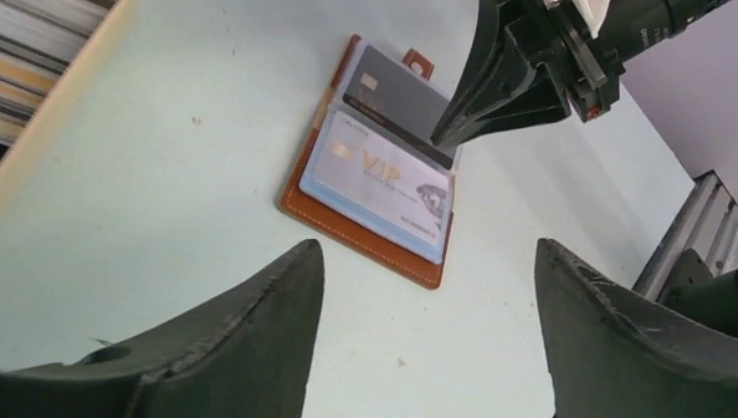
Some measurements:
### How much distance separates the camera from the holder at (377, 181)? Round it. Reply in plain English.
The distance from the camera to the holder at (377, 181) is 31 cm.

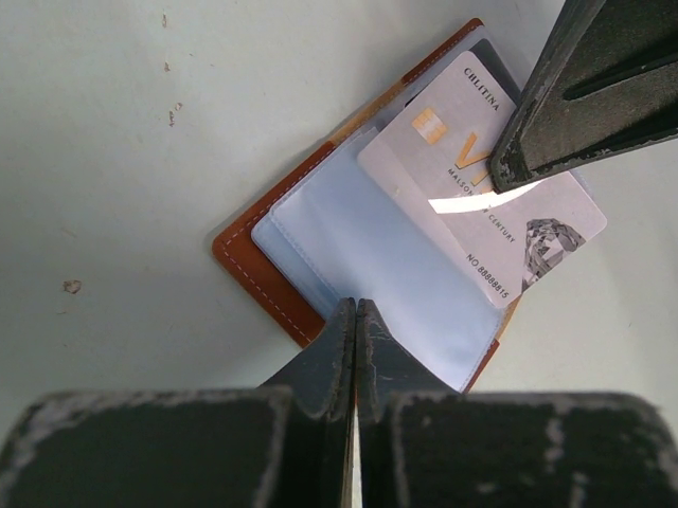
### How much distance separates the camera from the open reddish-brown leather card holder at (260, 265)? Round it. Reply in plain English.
The distance from the camera to the open reddish-brown leather card holder at (260, 265) is 15 cm.

